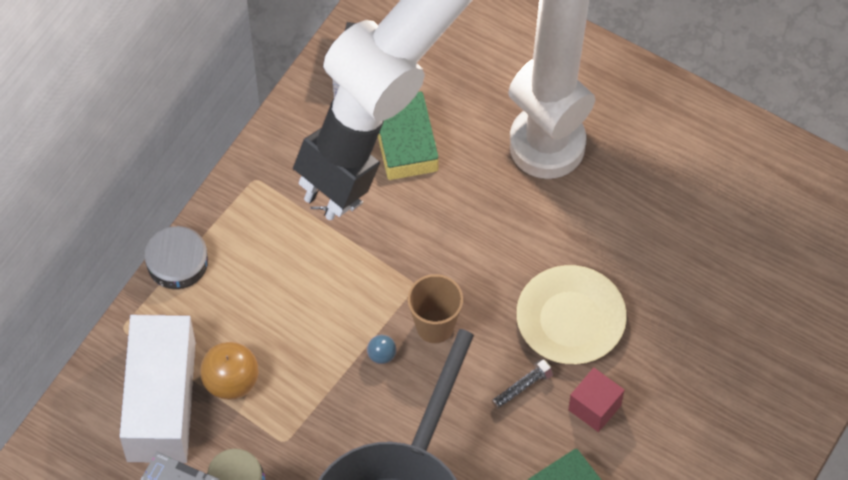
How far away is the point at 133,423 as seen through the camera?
3032mm

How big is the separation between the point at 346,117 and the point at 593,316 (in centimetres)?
58.7

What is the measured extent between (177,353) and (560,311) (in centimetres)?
52.7

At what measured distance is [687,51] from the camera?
451.1cm

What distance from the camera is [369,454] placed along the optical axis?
300.6cm

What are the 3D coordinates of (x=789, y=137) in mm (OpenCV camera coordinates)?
(521, -146, 3330)

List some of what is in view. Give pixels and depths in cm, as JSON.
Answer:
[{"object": "plate", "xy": [571, 314], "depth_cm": 319.4}, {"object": "cube", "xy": [596, 399], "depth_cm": 308.3}]

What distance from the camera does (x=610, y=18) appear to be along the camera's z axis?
14.916ft

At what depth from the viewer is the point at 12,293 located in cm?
371.1

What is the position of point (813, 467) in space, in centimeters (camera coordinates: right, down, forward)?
(51.5, 30.1, 309.3)

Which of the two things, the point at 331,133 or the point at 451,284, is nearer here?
the point at 331,133

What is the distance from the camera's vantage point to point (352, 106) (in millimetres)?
2758

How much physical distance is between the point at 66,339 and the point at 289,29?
85.6cm

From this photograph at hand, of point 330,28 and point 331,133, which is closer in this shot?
point 331,133

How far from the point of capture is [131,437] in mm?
3023

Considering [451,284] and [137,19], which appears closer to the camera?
[451,284]

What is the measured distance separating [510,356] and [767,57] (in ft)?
5.019

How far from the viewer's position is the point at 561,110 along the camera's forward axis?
315.0 centimetres
